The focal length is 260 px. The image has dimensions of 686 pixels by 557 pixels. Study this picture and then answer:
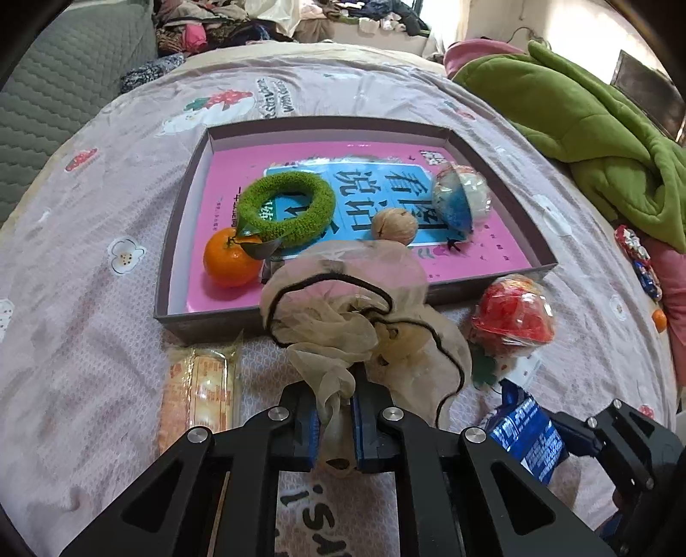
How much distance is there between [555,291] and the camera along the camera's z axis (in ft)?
0.622

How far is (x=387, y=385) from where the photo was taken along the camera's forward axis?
10.9 cm

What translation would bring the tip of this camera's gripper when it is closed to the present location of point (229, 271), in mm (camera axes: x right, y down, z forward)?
(-63, -48, 13)

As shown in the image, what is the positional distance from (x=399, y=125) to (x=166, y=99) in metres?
0.457

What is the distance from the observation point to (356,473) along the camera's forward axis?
11.2 centimetres

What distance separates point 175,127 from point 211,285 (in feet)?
0.969

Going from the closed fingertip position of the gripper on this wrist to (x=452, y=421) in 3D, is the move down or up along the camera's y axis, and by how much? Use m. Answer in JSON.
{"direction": "down", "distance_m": 0.036}

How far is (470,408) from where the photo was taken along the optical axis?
5.12 inches

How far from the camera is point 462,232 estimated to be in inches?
7.58

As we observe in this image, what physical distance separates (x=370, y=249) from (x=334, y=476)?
0.111 metres

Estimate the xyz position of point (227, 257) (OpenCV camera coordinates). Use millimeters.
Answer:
(-64, -21, 142)

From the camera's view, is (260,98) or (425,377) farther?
(260,98)

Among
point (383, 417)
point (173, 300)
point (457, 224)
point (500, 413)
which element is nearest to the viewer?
point (383, 417)

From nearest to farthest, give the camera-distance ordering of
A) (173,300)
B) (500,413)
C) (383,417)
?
(383,417), (500,413), (173,300)

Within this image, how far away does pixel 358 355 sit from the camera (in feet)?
0.311

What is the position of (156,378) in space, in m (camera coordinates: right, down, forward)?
(-0.106, 0.049, 0.122)

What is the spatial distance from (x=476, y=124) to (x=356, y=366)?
0.518m

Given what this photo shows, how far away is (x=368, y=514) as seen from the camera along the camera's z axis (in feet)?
0.328

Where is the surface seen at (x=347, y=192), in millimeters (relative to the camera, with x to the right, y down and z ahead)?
(7, -88, 218)

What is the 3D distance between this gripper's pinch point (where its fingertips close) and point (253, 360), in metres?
0.048

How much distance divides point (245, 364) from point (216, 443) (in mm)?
74

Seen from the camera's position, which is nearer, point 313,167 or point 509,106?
point 313,167

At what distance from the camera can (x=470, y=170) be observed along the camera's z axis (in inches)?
7.18

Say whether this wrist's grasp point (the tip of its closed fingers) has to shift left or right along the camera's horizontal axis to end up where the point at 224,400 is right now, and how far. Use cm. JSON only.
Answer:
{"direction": "left", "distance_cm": 5.4}

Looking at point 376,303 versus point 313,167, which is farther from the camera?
point 313,167

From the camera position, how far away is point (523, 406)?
0.308ft

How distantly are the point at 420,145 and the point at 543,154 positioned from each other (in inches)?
16.10
